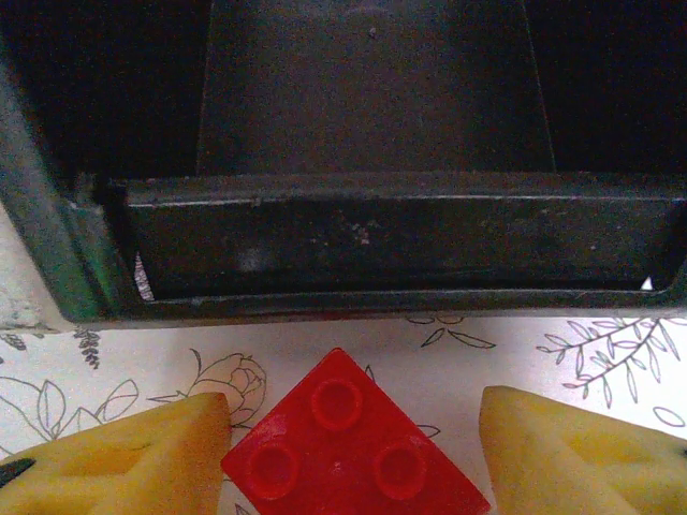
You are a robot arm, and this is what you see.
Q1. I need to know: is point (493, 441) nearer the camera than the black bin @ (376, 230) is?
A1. no

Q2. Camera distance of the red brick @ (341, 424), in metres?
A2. 0.078

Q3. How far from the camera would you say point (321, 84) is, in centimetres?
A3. 12.1

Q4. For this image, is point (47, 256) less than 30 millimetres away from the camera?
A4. no

